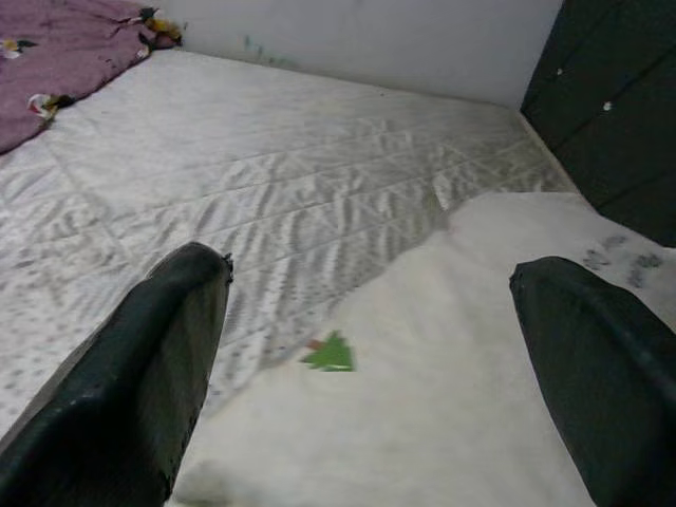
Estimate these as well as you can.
the surface at (173, 305) ↔ the surface at (216, 274) distance (centimetres): 2.1
the surface at (51, 160) range from camera (centimetres): 72.7
front-most of the surface at (216, 274), the surface at (48, 230): surface at (216, 274)
the surface at (173, 305) depth estimate (centimetres): 7.0
